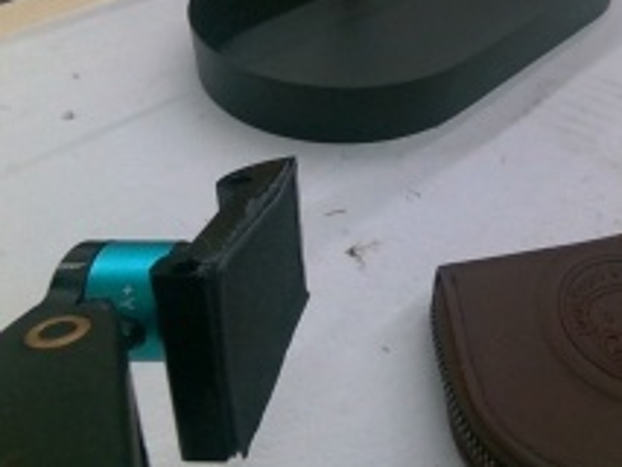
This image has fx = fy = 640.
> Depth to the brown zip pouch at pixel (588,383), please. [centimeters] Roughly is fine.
17 centimeters
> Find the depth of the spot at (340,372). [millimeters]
205 millimeters
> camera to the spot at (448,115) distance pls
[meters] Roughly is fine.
0.29 meters
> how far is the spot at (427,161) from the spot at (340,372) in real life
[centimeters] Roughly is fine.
11 centimeters
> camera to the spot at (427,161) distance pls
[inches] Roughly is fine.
11 inches
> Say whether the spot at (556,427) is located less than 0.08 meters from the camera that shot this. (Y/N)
N
